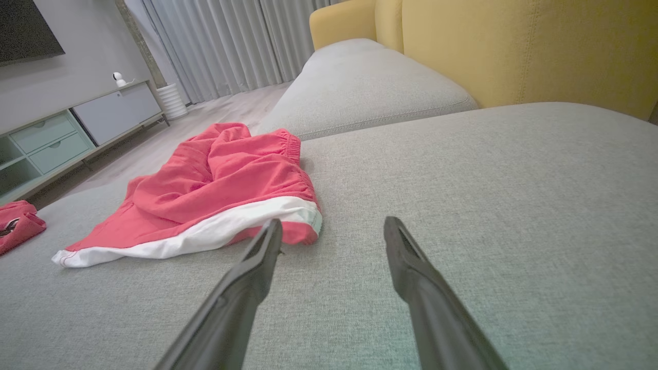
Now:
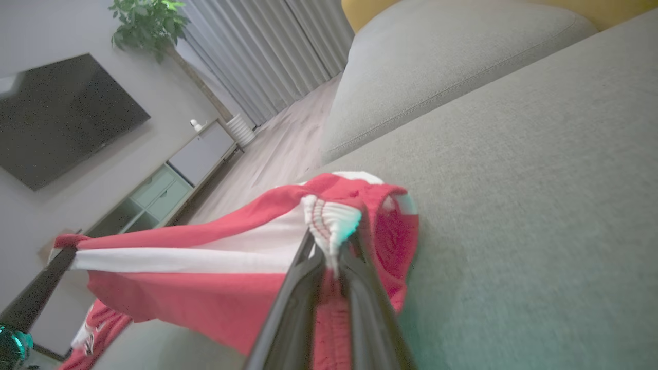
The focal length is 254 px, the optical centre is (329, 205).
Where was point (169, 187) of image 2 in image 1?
[65, 138]
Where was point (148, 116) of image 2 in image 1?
[61, 51]
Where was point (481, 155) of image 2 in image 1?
[368, 164]
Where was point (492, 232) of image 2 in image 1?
[357, 208]
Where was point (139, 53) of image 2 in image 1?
out of view
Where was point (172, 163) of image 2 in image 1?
[77, 112]
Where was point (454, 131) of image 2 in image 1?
[358, 146]
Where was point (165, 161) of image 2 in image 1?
[69, 108]
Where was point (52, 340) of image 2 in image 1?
out of view
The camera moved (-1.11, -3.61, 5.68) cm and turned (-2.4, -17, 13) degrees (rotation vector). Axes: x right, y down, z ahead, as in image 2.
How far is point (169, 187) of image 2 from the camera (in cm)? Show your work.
Same point in image 1: (65, 138)
Lens distortion: too large to triangulate
Depth ≈ 215.2 cm
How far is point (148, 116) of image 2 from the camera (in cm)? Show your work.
Same point in image 1: (61, 51)
Lens distortion: too large to triangulate
Depth ≈ 244.3 cm
